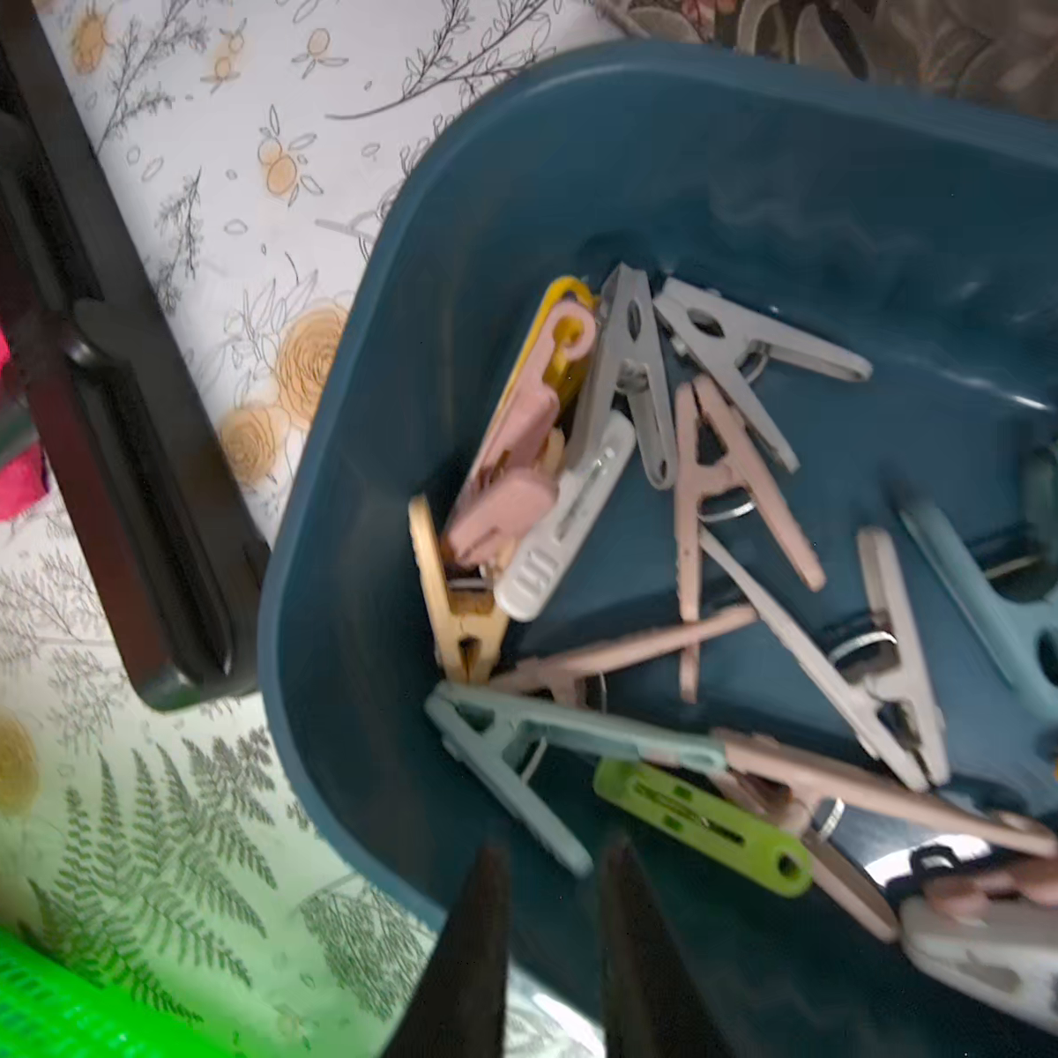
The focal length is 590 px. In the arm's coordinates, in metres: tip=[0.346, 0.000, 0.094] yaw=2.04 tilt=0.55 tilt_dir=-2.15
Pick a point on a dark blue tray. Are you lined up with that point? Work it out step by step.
Dark blue tray: pixel (325, 514)
Going straight down, the gripper lands at: (617, 750)
Gap right in the picture: about -0.060 m
Gap up in the picture: about 0.055 m
Picture right, in the arm's axes = (cos(yaw), sin(yaw)) = (cos(2.04), sin(2.04)) = (-0.452, 0.892)
Picture up, in the arm's axes = (-sin(yaw), cos(yaw)) = (-0.892, -0.452)
Move = gap right * picture right + gap up * picture up = -0.060 * (-0.452, 0.892) + 0.055 * (-0.892, -0.452) = (-0.022, -0.078) m
Target = tip + move = (0.346, 0.000) + (-0.022, -0.078) = (0.324, -0.078) m
Distance to move = sqrt((-0.022)^2 + (-0.078)^2) = 0.081 m
Lined up (within 0.02 m)? 0.081 >= 0.02, so no
